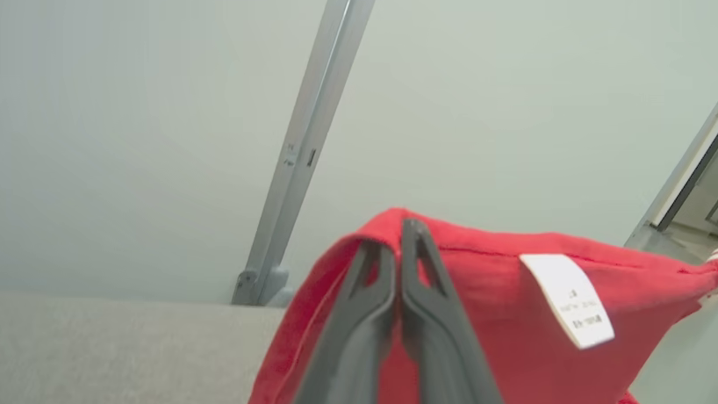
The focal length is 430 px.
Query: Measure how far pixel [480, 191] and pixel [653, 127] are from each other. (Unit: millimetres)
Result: Around 454 mm
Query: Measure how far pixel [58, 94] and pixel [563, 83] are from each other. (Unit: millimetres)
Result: Around 827 mm
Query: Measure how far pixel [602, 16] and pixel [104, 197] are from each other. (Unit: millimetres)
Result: Around 890 mm
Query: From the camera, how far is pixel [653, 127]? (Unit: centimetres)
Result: Around 94.9 cm
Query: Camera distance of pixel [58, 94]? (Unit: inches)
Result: Around 21.9 in
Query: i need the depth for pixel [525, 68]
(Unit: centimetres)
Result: Around 78.1 cm
